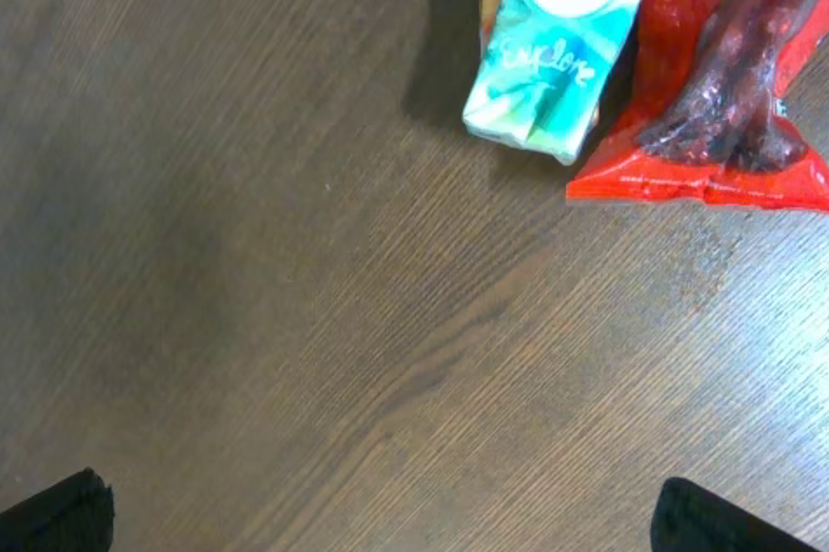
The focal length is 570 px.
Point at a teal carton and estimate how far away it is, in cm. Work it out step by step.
Pixel: (565, 23)
Endpoints: (492, 38), (606, 77)
Apparent span = sqrt((606 - 492)^2 + (77 - 38)^2) = 120 px
Real span: about 5.0 cm
Distance from the camera = focal length * real span / apparent span = 570 * 5.0 / 120 = 23.8 cm
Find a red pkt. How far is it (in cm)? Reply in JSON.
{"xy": [704, 143], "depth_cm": 22.2}
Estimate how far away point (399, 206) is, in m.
0.306
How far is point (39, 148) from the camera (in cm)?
35.3
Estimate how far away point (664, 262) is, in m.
0.280
